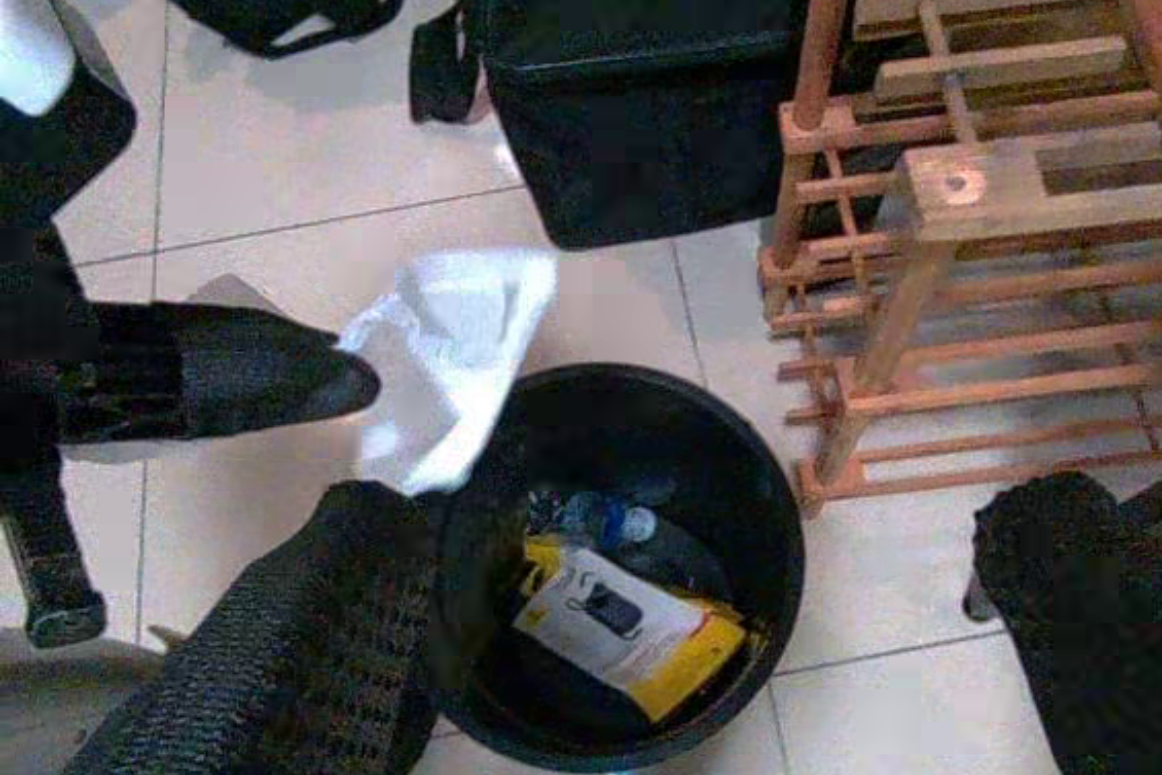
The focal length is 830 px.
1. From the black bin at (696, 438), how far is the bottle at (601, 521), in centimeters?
13.0
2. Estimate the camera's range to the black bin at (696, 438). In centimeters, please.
55.9
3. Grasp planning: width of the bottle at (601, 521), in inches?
1.6
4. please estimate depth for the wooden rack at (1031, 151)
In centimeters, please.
31.6
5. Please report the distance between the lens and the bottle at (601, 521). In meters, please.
0.650
